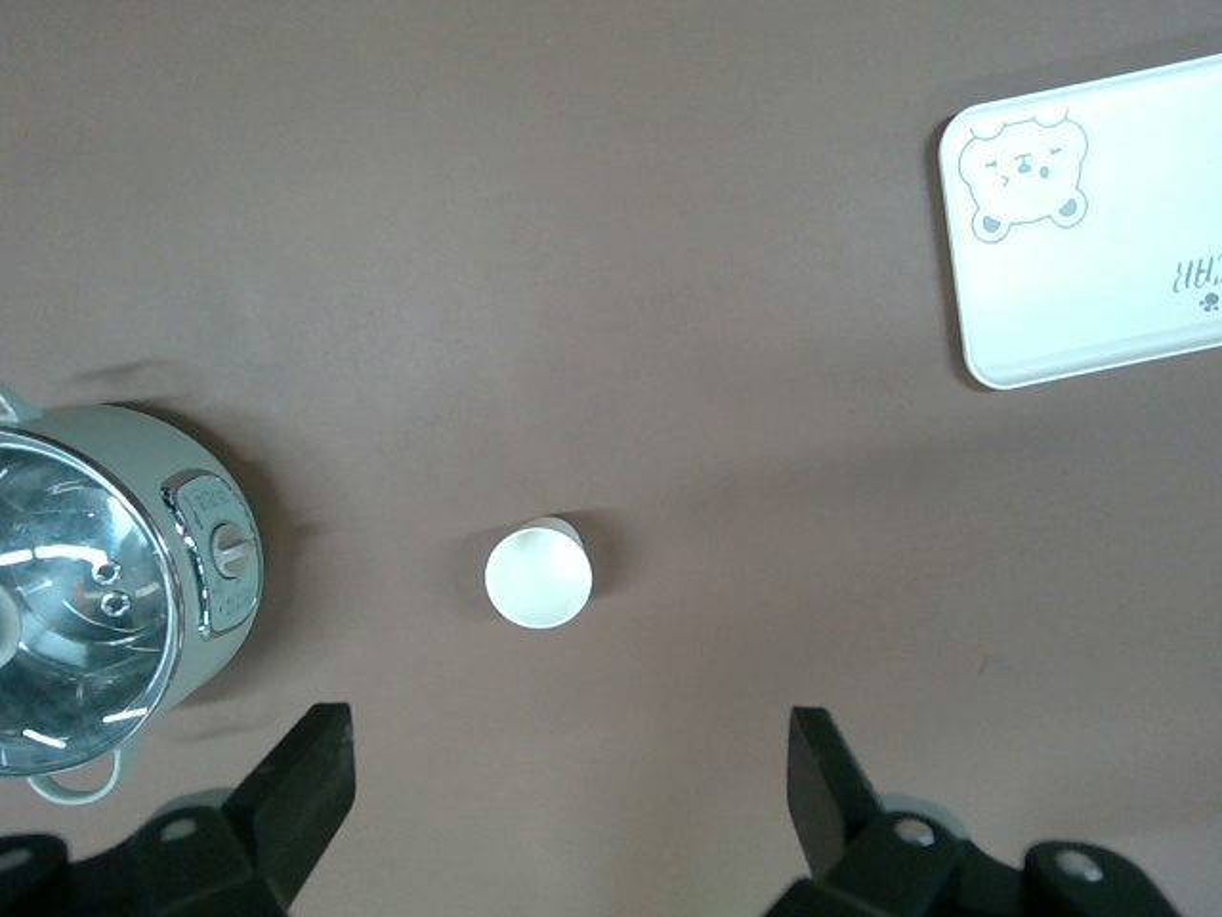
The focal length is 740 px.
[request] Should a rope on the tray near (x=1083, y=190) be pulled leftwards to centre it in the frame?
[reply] yes
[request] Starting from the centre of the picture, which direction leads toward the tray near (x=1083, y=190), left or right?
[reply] right
